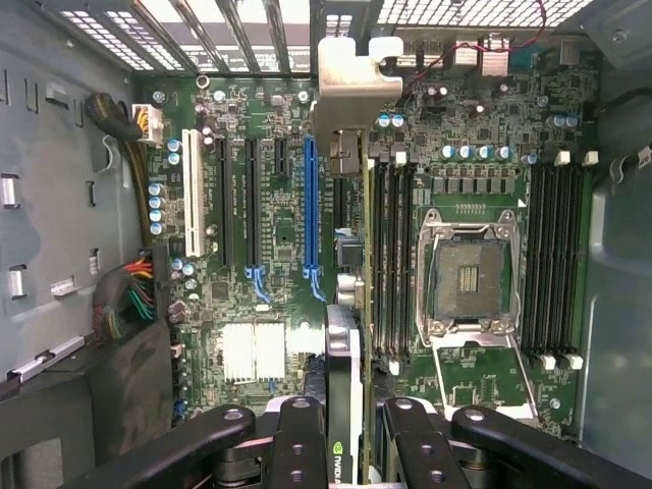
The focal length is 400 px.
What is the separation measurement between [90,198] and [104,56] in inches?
3.34

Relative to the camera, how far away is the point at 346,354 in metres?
0.133

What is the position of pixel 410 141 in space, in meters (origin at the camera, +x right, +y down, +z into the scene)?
(0.060, -0.077, 0.285)

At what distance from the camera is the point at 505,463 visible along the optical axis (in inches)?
3.58

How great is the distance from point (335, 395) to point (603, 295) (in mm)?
251

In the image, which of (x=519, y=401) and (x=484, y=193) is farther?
(x=519, y=401)

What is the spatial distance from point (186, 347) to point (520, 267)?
0.255m

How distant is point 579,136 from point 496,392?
7.93 inches

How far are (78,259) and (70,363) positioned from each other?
0.056 m

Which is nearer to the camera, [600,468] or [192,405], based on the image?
[600,468]

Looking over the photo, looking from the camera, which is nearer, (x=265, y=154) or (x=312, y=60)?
(x=312, y=60)

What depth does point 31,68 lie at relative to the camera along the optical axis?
0.581ft

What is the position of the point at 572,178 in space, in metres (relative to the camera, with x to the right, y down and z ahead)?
(0.178, -0.051, 0.287)

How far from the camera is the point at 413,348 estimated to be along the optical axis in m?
0.301

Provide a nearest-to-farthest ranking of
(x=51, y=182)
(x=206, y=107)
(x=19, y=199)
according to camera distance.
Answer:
(x=19, y=199) → (x=51, y=182) → (x=206, y=107)

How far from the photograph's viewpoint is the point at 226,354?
0.295 metres

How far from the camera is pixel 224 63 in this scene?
0.254m

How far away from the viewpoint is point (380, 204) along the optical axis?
0.943ft

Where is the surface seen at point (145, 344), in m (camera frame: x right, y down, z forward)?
(-0.106, 0.056, 0.236)

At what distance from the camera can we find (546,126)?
0.287m

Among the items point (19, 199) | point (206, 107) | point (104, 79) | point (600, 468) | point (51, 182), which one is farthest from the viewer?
point (206, 107)

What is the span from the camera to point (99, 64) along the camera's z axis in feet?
0.760

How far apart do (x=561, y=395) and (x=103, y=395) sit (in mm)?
318
